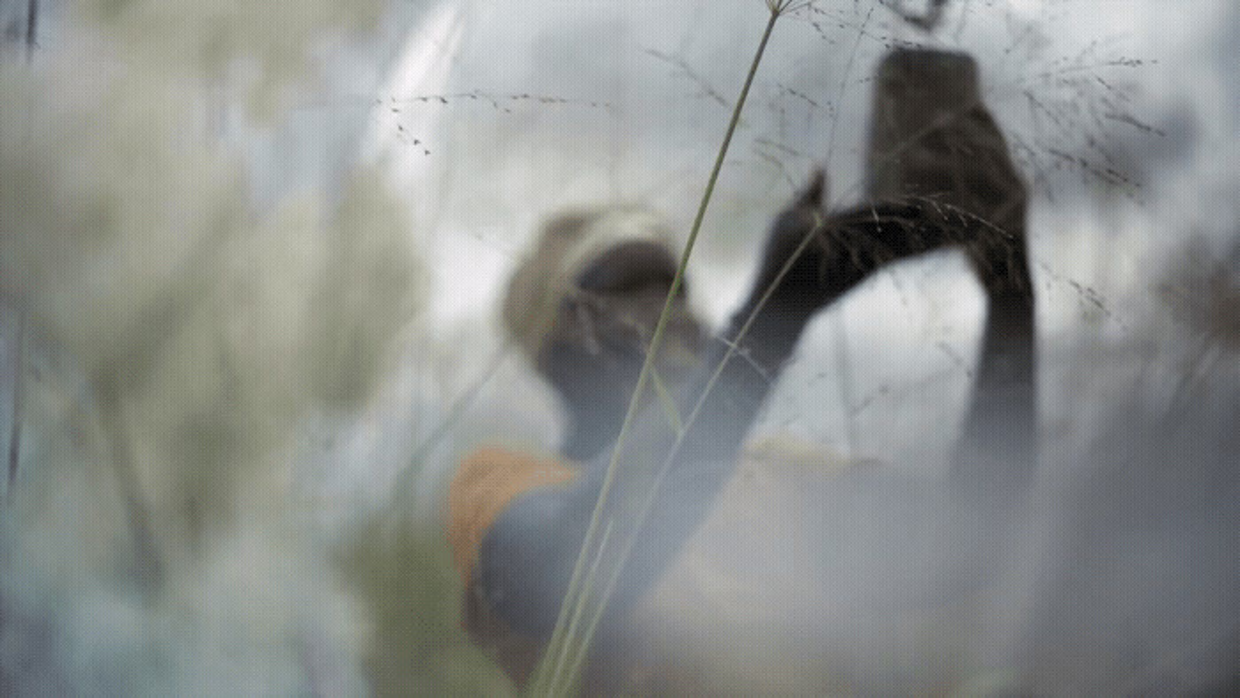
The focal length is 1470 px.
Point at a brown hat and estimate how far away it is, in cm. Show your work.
Position in the image: (569, 263)
Endpoints: (503, 323), (636, 206)
Apparent span = √((636 - 503)² + (323 - 206)²) = 177 px
Real span ≈ 22.0 cm
Depth = focal length · real span / apparent span = 1470 · 22.0 / 177 = 182.7 cm
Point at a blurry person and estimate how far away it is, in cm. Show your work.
Position in the image: (608, 351)
Endpoints: (465, 574), (1001, 139)
Apparent span = √((1001 - 465)² + (574 - 139)²) = 690 px
Real span ≈ 83.9 cm
Depth = focal length · real span / apparent span = 1470 · 83.9 / 690 = 178.7 cm
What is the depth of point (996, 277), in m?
1.761
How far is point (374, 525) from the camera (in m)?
1.823
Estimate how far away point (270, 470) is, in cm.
183.2
